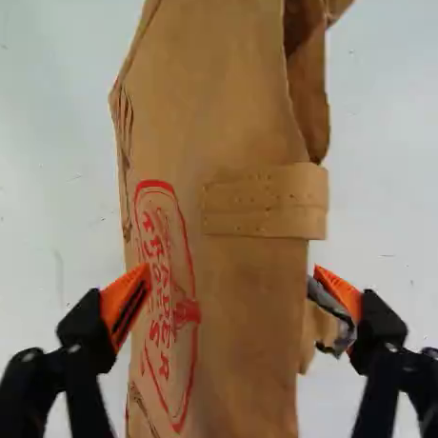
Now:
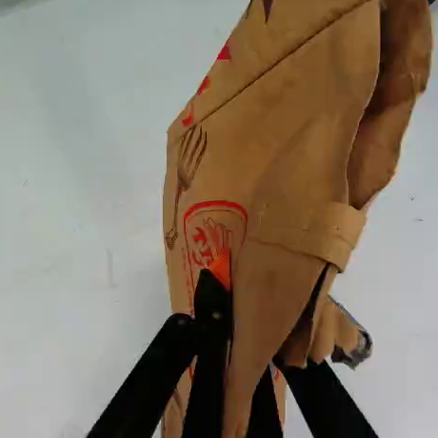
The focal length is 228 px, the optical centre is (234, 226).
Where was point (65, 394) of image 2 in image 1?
out of view
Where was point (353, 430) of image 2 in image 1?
on the gripper
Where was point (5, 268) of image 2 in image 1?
out of view
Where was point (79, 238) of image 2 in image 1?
[7, 231]
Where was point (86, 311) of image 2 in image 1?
[23, 345]
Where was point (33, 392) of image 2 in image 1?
out of view
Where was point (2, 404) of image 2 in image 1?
out of view
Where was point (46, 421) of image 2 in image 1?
out of view
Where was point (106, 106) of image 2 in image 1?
[48, 18]
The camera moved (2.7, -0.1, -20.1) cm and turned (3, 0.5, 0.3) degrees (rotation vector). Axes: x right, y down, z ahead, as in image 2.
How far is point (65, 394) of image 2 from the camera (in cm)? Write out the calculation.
Match in image 1: out of view, so can't triangulate
Depth by eye ≈ 50.1 cm
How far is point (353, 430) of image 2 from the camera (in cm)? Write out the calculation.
Match in image 1: it moves with the camera, so can't triangulate
Depth by eye ≈ 7.8 cm
